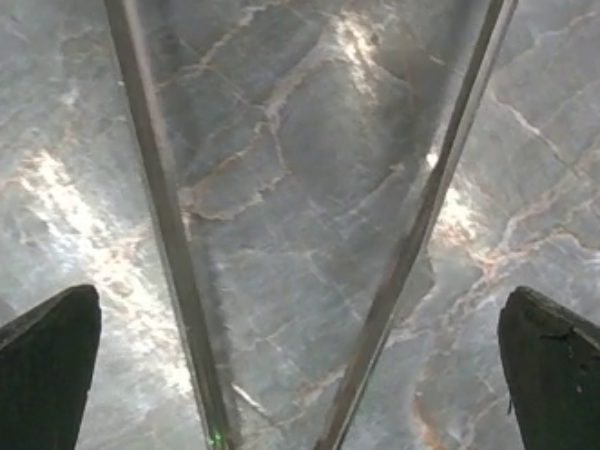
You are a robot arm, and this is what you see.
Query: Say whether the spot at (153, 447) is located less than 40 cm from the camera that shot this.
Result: yes
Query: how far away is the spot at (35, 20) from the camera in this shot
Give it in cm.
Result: 18.6 cm
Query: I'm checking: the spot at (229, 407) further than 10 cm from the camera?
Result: yes
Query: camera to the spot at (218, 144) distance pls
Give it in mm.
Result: 197 mm
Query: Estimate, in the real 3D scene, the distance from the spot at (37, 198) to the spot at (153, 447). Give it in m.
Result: 0.086 m
